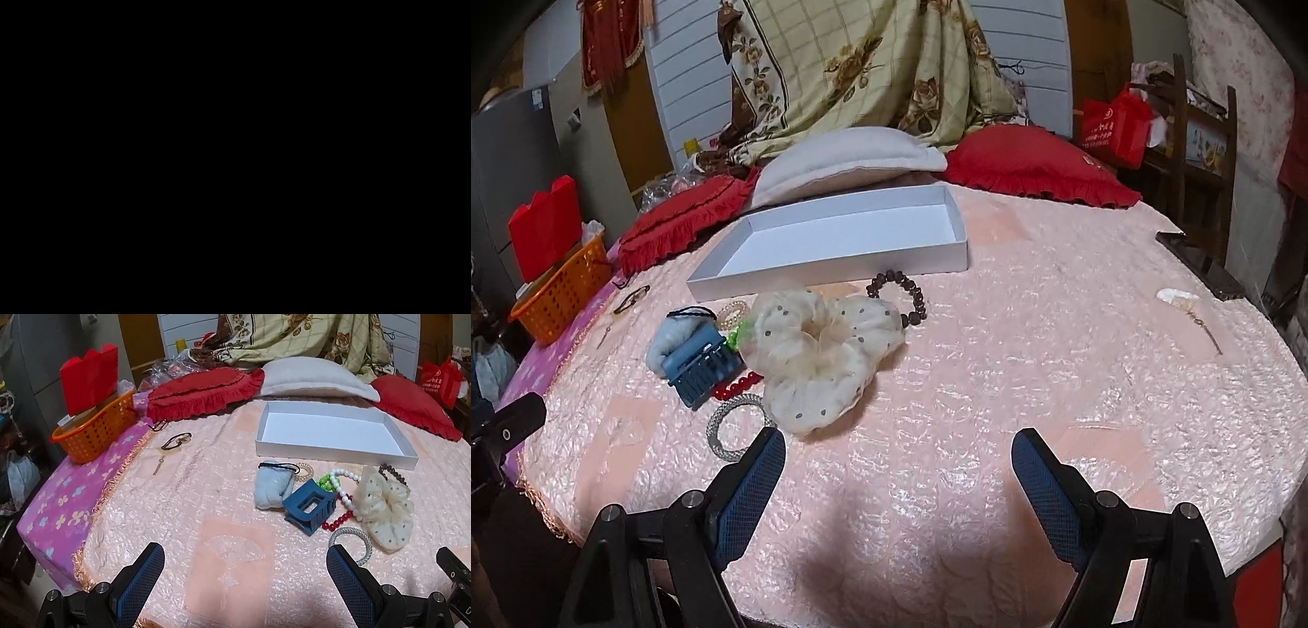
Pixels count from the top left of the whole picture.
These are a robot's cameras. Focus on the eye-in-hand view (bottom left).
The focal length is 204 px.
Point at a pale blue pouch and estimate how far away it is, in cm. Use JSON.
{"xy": [273, 486], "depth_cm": 27.0}
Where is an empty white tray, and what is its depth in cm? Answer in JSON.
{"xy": [334, 449], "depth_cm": 32.4}
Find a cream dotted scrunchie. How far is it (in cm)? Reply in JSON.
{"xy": [385, 506], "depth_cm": 22.2}
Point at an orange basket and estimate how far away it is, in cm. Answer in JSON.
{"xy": [94, 433], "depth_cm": 43.0}
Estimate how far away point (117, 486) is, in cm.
35.7
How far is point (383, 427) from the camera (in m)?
0.427
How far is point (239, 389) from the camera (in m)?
0.519
